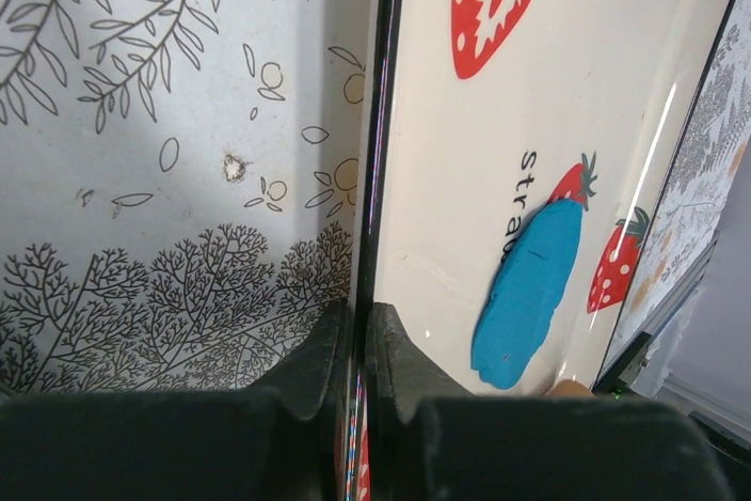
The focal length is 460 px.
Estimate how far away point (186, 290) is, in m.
0.114
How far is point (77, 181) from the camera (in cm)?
8.9
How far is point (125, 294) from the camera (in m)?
0.104
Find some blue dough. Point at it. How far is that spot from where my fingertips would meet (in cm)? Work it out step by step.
Where the fingertips would meet: pixel (362, 312), depth ≈ 14.9 cm
Blue dough: pixel (531, 279), depth ≈ 23.7 cm
Ahead = object depth - fingertip depth = 23.7 - 14.9 = 8.8 cm
Right of the fingertips ≈ 8.6 cm
Down from the fingertips ≈ -0.6 cm
Straight-line distance = √(ahead² + right² + down²) = √(8.8² + 8.6² + (-0.6)²) = 12.3 cm
